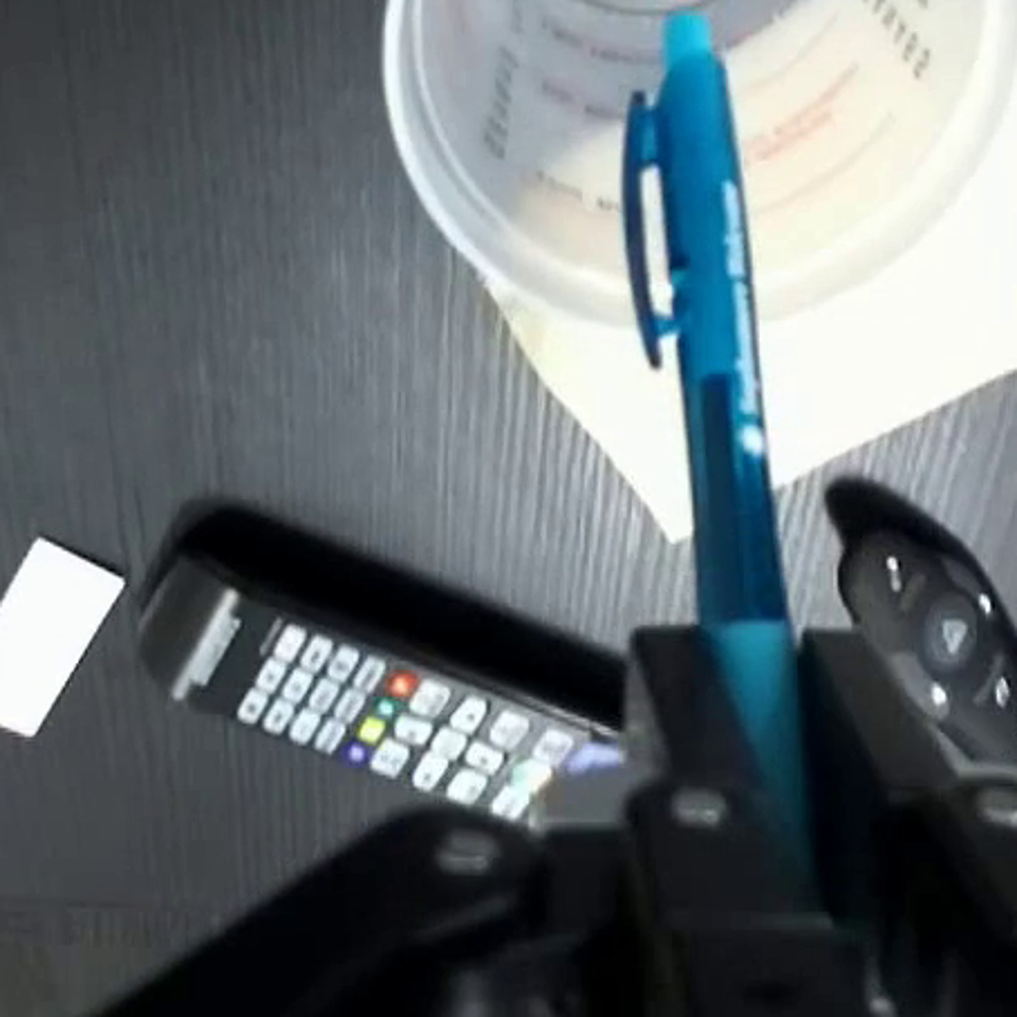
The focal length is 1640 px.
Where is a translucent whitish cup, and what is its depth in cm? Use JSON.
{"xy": [861, 12], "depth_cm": 29.5}
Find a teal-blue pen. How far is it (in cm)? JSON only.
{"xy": [682, 131], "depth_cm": 19.7}
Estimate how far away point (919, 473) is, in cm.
41.0
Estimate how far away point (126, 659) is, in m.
0.456
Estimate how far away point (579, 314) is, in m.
0.270
